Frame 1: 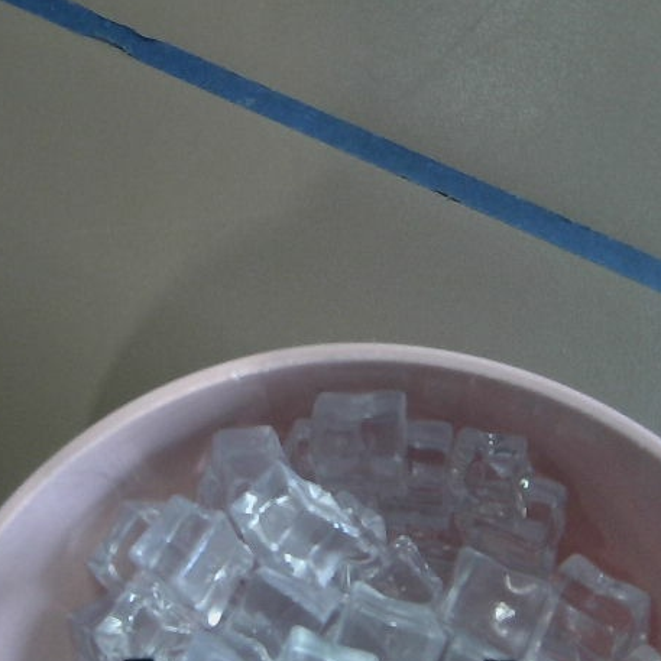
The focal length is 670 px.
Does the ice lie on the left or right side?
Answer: Left.
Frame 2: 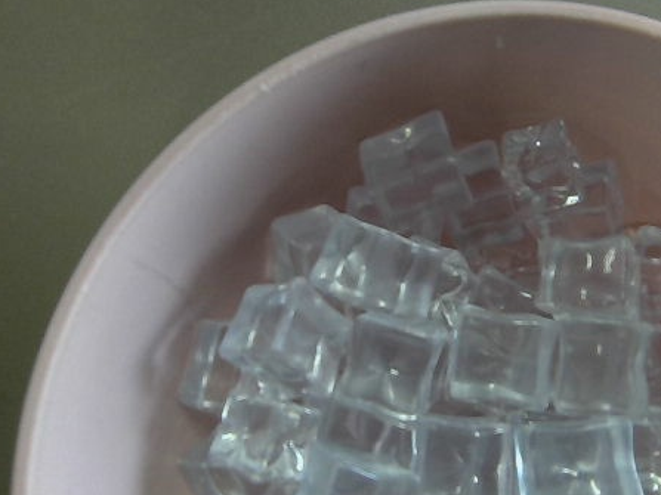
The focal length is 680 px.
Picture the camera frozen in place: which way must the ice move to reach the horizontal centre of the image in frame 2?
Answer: Left.
